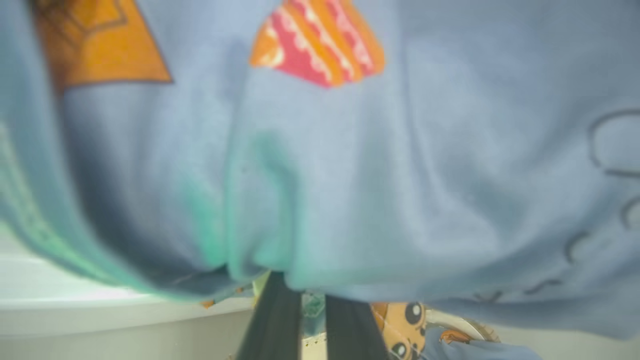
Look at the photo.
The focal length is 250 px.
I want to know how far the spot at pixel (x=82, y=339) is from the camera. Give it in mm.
Around 279 millimeters.
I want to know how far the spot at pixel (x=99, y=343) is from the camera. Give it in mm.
Around 280 millimeters.
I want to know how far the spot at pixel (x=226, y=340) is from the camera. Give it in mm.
Around 295 millimeters.
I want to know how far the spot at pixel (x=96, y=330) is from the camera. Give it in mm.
Around 279 millimeters.
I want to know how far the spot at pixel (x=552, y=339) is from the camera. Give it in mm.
Around 360 millimeters.
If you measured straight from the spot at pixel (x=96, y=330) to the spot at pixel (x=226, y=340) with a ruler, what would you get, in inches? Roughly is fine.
Looks like 6 inches.
